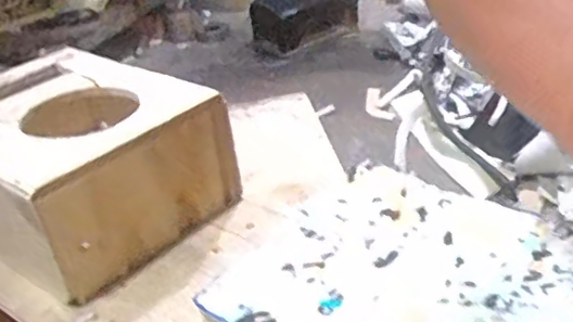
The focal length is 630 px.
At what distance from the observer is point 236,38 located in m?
2.36

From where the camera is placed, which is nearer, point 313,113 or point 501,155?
point 501,155

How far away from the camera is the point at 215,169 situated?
516 millimetres

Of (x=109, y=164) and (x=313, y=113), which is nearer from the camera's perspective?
(x=109, y=164)

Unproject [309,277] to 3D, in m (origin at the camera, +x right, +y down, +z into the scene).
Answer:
(0.013, 0.065, 0.349)

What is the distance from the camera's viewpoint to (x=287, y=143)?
5.269ft

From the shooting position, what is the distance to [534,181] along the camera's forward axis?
1.28 meters

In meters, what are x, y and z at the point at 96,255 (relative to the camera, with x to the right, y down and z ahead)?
(-0.132, 0.066, 0.446)

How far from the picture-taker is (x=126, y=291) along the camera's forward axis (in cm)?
45.6

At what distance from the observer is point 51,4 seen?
203.5 centimetres

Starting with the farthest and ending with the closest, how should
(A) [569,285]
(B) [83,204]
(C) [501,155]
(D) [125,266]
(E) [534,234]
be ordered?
(C) [501,155]
(D) [125,266]
(B) [83,204]
(E) [534,234]
(A) [569,285]

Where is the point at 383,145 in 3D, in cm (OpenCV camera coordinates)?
(24.1, -3.7, 156.3)

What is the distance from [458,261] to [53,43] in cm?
170.6

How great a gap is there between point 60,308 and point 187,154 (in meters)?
0.14

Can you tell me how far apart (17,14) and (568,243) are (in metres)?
1.90

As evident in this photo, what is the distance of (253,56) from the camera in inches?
84.18

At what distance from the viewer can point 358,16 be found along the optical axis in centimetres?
223.4

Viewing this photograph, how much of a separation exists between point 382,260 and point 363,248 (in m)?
0.02

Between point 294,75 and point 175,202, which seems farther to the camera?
point 294,75

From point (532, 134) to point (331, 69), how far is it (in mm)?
777

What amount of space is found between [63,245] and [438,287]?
0.25 metres

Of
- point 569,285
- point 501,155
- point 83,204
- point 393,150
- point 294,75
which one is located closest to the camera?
point 569,285

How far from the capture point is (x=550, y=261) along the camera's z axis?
32.8 cm
